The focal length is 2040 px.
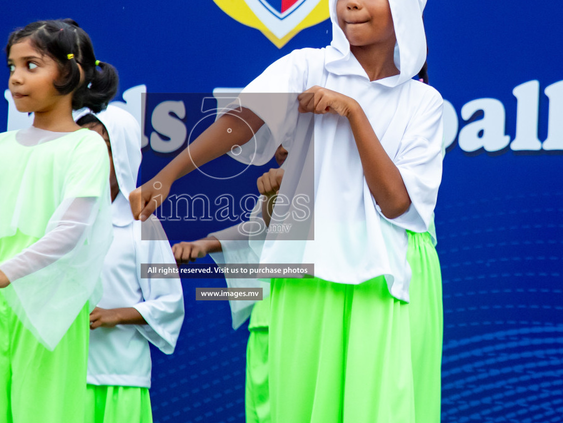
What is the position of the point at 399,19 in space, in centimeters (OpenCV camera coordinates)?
(30, -49, 521)

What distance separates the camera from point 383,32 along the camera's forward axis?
5291 mm

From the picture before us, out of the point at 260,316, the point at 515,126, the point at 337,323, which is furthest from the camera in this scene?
the point at 515,126

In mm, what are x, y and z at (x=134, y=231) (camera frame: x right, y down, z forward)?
(-535, 72, 7415)

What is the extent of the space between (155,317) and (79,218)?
1372 millimetres

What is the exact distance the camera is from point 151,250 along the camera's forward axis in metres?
7.48

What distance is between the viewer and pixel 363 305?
493cm

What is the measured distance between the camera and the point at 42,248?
570 cm

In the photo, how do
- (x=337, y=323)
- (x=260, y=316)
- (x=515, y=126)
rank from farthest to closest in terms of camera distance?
(x=515, y=126)
(x=260, y=316)
(x=337, y=323)

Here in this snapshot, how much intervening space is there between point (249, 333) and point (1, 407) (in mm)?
2029

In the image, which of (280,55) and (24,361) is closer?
(24,361)

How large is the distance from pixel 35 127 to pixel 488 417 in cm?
274

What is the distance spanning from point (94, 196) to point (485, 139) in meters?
2.76

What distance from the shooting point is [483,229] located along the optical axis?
824cm

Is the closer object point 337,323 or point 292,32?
point 337,323

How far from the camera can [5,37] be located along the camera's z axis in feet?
30.0

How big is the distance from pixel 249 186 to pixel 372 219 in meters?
1.21

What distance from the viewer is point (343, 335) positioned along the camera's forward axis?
4973mm

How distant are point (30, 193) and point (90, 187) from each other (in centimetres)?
18

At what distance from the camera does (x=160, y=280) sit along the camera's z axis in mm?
7329

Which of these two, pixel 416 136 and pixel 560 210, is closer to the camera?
pixel 416 136

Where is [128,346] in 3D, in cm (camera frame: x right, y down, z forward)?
(-53, 47, 711)

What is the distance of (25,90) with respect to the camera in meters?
6.04
